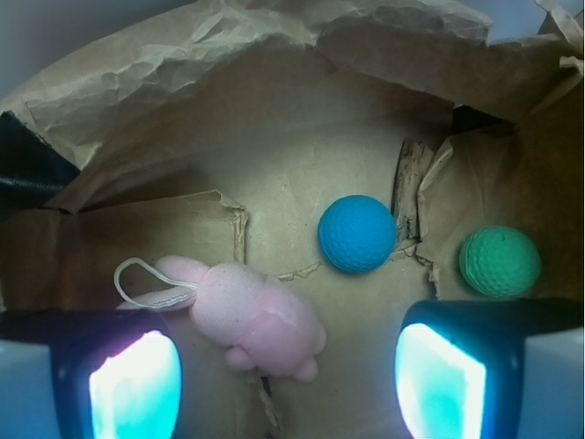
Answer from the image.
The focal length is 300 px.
Q1. What's the camera's distance to the green dimpled ball at pixel <500, 262> in millimeters?
A1. 152

Q2. At what distance from the camera does the surface at <420, 279> appear in millimeters?
A2. 181

Q3. camera to the pink plush toy at pixel <257, 315> distance pls
Answer in millimeters.
A3. 133

Q4. For this image, determine the depth of the surface at <256, 347>. Answer in millimeters.
A4. 133

Q5. Say how much deeper the surface at <419, 134> sits than the blue ball at pixel <356, 234>. Answer in millimeters.
A5. 37

